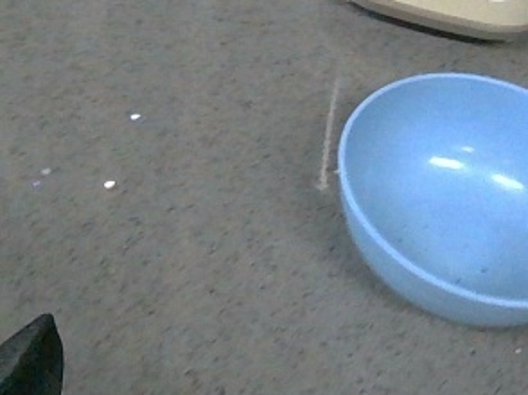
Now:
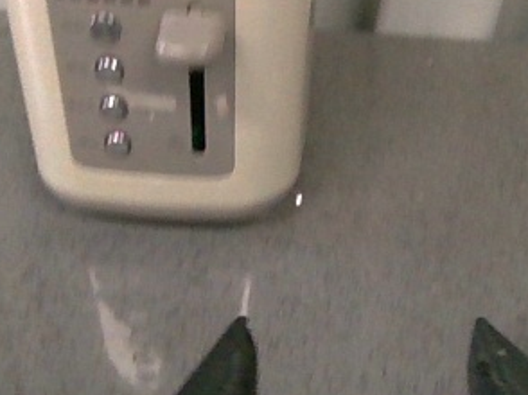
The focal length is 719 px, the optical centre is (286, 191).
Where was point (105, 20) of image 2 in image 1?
out of view
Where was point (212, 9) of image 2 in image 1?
out of view
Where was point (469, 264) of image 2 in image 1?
out of view
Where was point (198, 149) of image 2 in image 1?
out of view
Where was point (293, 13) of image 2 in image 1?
out of view
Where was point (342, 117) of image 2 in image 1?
out of view
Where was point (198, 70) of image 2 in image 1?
out of view
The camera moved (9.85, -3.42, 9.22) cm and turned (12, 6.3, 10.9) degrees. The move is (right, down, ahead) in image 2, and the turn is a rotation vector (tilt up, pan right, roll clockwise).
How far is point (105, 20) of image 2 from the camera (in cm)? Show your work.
Match in image 1: out of view, so can't triangulate
Depth ≈ 32.4 cm
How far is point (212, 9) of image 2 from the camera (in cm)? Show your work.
Match in image 1: out of view, so can't triangulate
Depth ≈ 31.9 cm
